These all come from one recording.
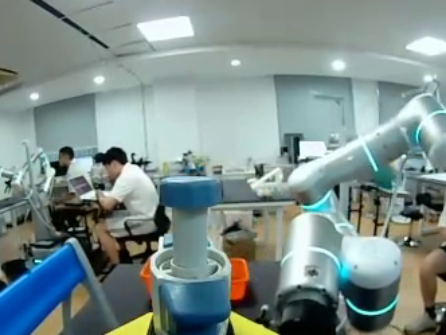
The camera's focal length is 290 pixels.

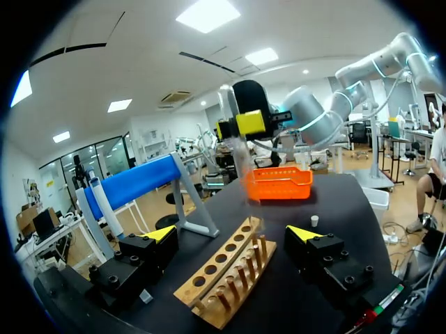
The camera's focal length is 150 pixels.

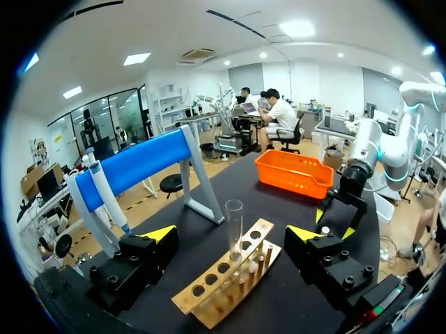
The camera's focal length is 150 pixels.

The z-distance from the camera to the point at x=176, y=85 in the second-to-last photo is 9.6 feet.
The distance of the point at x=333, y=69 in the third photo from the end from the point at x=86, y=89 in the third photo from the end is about 15.5 feet.
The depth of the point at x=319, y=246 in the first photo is 1.4 feet.
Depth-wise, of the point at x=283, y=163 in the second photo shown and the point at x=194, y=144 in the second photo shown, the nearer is the point at x=194, y=144 in the second photo shown.
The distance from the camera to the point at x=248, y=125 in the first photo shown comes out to 18.4 feet.
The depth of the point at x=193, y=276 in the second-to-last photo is 0.6 feet.
